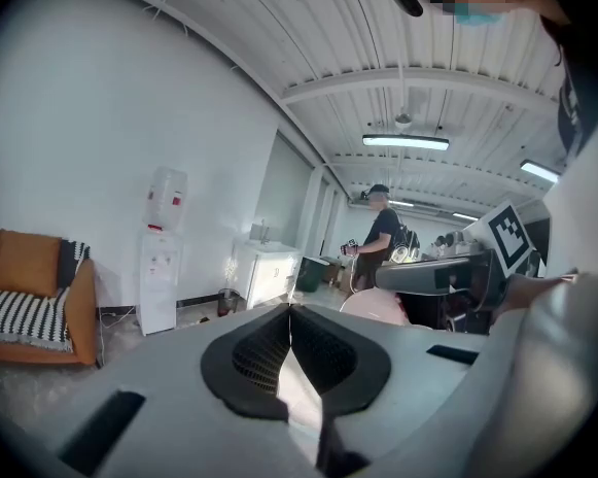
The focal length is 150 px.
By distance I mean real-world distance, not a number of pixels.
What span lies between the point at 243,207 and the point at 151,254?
3.842 feet

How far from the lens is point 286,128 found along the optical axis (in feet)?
7.00

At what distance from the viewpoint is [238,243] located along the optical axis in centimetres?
177.1

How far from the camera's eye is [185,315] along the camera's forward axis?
1282mm

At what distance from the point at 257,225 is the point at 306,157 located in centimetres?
183.4

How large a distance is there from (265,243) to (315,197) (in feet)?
5.94

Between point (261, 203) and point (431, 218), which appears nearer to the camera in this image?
point (261, 203)

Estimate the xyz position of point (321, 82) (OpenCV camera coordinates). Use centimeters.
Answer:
(30.0, -180.8, 130.6)

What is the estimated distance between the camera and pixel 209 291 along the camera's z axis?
1.64m

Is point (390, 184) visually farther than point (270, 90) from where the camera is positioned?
Yes

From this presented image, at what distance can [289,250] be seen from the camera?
220.0 cm

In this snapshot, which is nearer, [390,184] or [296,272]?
[296,272]

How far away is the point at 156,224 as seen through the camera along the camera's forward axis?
0.87 m

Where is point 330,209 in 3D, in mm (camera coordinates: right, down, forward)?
(951, -863, 4507)

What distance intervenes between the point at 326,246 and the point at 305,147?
292.7cm

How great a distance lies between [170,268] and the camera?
96.8 cm

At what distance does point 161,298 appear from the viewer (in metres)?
0.92

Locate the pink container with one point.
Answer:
[377,305]
